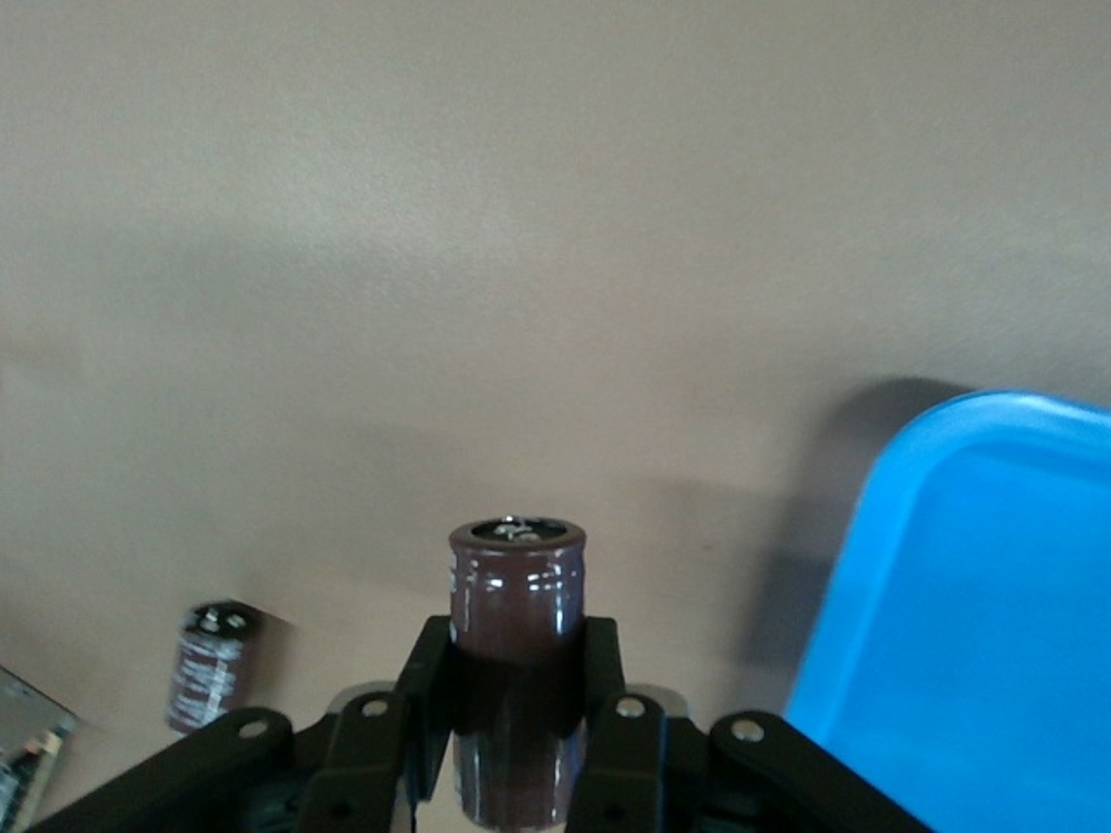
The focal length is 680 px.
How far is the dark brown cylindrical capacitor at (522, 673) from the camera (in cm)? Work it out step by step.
True size: about 2.4 cm
Edge pixels: (462, 673), (580, 673)
Size in pixels = 580 - 462 = 118 px
Distance from the camera = focal length * true size / size in pixels = 680 * 2.4 / 118 = 13.8 cm
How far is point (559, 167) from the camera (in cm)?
22.9
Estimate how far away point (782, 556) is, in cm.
24.0
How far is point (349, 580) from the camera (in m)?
0.272
